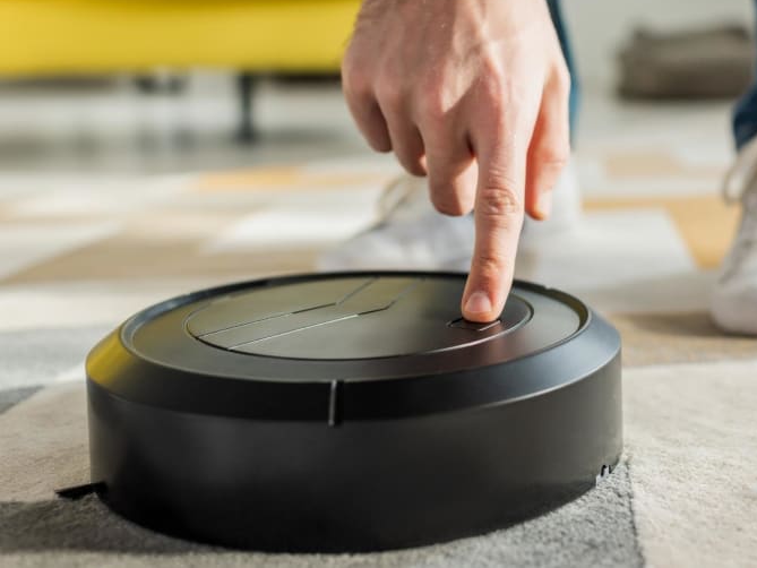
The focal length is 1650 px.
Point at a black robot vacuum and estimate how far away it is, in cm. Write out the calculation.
Position in the image: (350, 412)
Opposite edges: (92, 421), (617, 398)
Span in pixels = sqrt((617 - 92)**2 + (421 - 398)**2) = 526 px
Real span ~ 28.6 cm
Depth = focal length * real span / span in pixels = 1650 * 28.6 / 526 = 89.7 cm
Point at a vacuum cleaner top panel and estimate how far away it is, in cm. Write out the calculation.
Position in the image: (345, 329)
Opposite edges: (118, 340), (586, 319)
Span in pixels = sqrt((586 - 118)**2 + (340 - 319)**2) = 468 px
Real span ~ 27.6 cm
Depth = focal length * real span / span in pixels = 1650 * 27.6 / 468 = 97.3 cm
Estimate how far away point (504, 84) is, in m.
0.950
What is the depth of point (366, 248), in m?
1.442
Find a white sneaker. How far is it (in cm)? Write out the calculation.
Position in the image: (437, 231)
Opposite edges: (317, 260), (579, 206)
Span in pixels = sqrt((579 - 317)**2 + (260 - 206)**2) = 268 px
Real span ~ 24.1 cm
Depth = focal length * real span / span in pixels = 1650 * 24.1 / 268 = 148.4 cm
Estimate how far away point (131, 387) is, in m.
0.900
